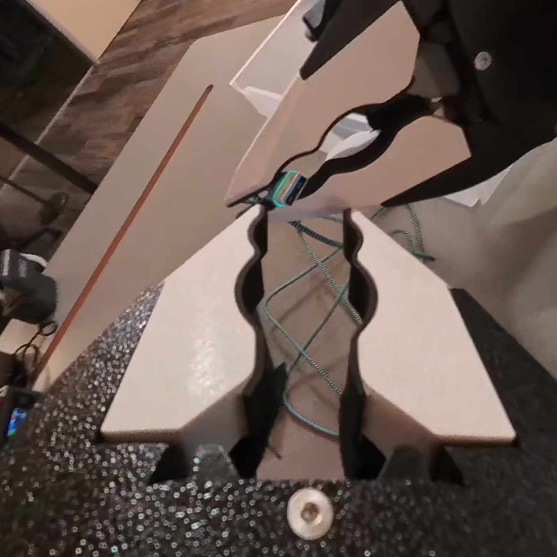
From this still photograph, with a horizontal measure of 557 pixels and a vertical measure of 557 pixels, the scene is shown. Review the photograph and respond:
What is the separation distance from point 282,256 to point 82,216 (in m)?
0.480

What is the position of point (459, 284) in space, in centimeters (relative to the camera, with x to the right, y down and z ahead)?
(14.6, 0.4, 29.3)

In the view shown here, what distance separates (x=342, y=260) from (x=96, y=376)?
0.306m

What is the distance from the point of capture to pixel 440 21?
12.0 centimetres

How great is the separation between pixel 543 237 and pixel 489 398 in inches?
10.48

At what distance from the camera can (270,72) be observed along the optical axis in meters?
0.434

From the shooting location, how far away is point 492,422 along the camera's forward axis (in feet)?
0.211

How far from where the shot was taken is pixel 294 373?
13.55 inches

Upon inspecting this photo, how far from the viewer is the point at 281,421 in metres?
0.332

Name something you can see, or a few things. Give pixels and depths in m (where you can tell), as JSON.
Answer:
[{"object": "grey table", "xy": [147, 188], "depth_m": 0.627}, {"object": "plug", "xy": [287, 188], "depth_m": 0.144}, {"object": "clear plastic bin", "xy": [269, 71]}]

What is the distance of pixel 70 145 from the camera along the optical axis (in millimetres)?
3084

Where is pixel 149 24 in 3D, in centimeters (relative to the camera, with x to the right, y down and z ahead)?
(-115.7, -232.9, 340.4)

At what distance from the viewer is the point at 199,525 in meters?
0.052

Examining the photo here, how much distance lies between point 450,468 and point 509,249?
274 mm

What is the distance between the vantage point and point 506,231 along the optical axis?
28.7 cm
